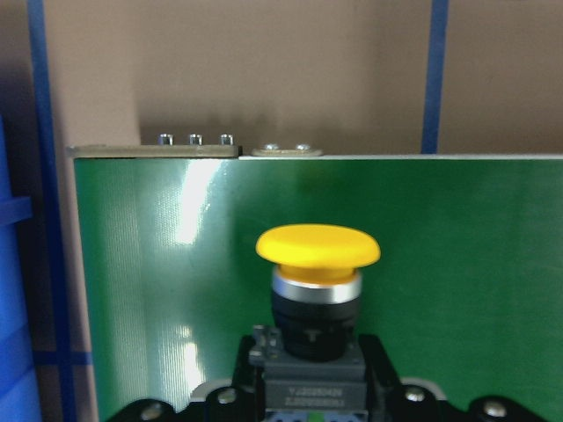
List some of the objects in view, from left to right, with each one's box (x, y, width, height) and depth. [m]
- blue plastic bin: [0, 119, 41, 303]; 0.261 m
- green board: [75, 158, 488, 263]; 0.202 m

